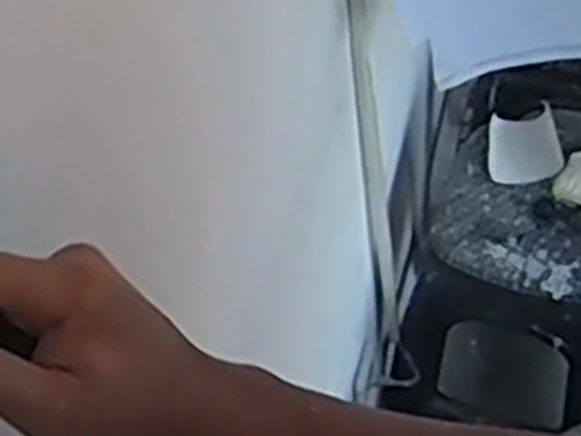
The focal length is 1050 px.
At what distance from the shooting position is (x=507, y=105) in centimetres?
160.0

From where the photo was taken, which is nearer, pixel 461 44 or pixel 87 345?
pixel 87 345

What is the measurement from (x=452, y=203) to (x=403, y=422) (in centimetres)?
103.6

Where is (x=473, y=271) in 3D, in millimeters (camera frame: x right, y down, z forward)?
(241, 70, 1379)

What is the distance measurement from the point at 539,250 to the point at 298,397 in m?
1.033

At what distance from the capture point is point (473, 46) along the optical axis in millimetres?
1076

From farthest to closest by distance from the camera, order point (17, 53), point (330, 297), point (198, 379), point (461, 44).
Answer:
point (330, 297) → point (461, 44) → point (17, 53) → point (198, 379)

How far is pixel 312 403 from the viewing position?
0.418m

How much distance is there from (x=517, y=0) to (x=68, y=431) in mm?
781

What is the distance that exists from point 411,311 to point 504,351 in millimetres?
426

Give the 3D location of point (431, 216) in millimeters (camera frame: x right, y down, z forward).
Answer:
(193, -2, 1440)

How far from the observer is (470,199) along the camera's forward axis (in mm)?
1457

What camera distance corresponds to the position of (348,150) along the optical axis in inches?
46.35

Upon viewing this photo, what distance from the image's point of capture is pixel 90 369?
351mm

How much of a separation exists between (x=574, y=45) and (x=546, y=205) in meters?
0.425

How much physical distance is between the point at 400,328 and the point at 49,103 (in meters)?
0.996

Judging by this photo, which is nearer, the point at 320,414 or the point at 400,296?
the point at 320,414

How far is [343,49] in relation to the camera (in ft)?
3.462

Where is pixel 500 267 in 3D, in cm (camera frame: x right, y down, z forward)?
(27.5, 6.5, 137.6)

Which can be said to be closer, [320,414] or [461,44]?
[320,414]

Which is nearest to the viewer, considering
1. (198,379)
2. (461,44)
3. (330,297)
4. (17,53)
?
(198,379)

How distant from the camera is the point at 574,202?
145.6cm

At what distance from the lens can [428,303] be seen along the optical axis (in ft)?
4.943
